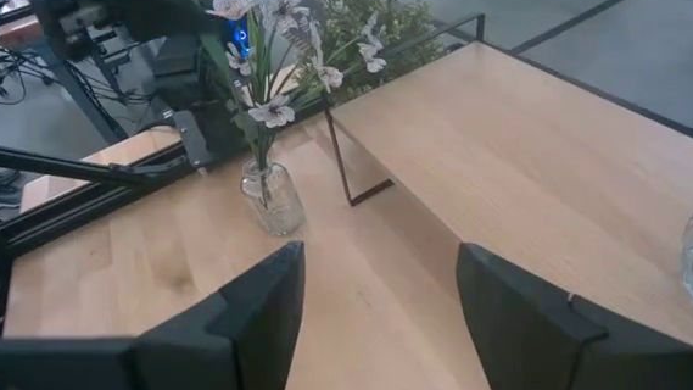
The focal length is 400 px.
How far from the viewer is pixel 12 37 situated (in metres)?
1.457

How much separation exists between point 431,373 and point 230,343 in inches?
13.42

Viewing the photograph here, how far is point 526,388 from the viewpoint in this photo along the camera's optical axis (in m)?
0.070

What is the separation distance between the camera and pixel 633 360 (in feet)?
0.151

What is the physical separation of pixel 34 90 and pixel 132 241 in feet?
10.889

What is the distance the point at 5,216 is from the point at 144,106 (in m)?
1.769

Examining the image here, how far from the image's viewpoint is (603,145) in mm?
314

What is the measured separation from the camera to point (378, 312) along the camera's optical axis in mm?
409

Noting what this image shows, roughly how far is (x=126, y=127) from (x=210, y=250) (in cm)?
182.4

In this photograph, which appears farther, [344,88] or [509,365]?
[344,88]

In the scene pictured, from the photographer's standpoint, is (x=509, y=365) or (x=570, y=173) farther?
(x=570, y=173)

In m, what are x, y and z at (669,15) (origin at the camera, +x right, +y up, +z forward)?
(1.865, 1.038, 2.270)

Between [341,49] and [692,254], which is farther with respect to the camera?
[341,49]

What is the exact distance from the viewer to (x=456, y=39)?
45.6cm

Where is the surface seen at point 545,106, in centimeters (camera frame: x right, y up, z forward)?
(17.9, 8.0, 35.5)

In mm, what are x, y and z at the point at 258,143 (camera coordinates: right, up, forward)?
(-94, 56, 422)

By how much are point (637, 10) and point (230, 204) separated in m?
2.876

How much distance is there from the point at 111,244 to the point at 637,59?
8.174 feet

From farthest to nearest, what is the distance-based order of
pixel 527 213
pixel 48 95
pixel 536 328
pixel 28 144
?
pixel 48 95 → pixel 28 144 → pixel 527 213 → pixel 536 328

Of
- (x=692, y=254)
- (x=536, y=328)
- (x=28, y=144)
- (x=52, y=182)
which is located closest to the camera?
(x=536, y=328)

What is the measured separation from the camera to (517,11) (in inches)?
102.57

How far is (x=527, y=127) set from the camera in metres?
0.346

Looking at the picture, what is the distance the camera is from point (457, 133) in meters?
0.357
